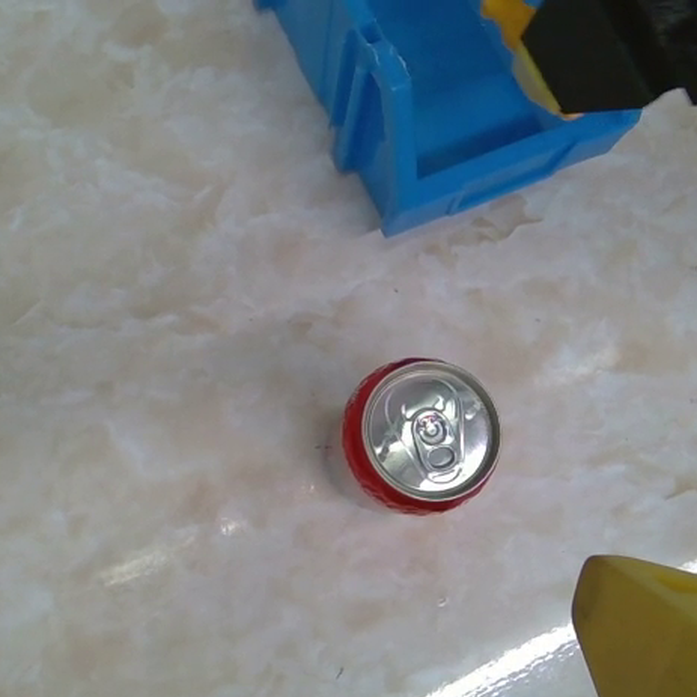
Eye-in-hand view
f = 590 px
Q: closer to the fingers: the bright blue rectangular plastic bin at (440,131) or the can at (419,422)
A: The can
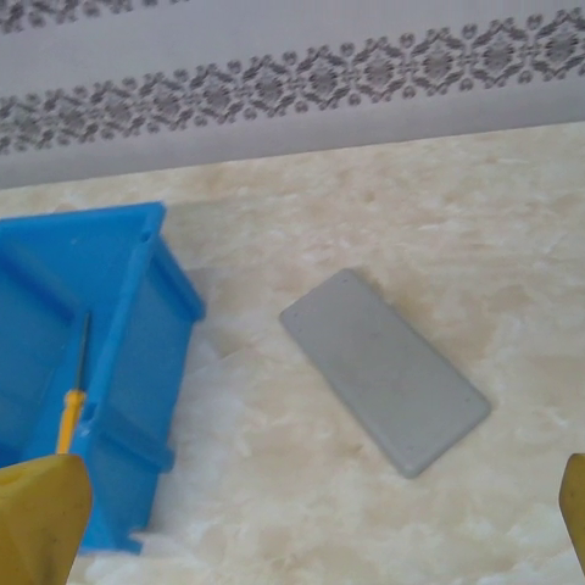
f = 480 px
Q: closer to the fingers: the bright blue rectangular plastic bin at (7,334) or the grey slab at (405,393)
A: The grey slab
